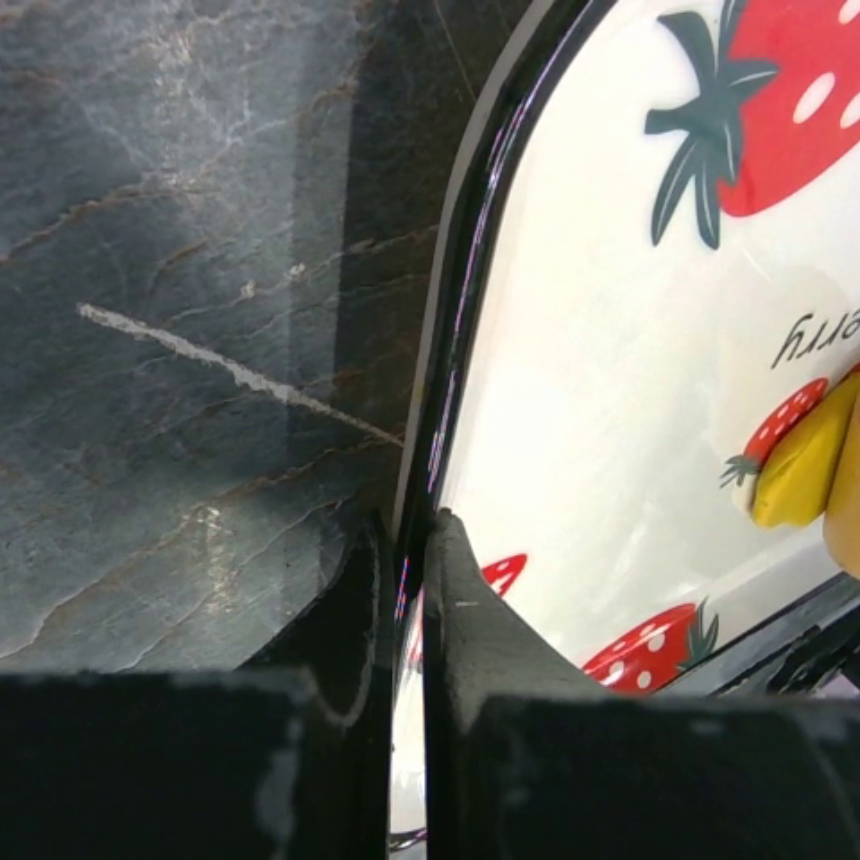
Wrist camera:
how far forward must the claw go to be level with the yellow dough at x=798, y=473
roughly 0.069 meters
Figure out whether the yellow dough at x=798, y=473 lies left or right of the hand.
right
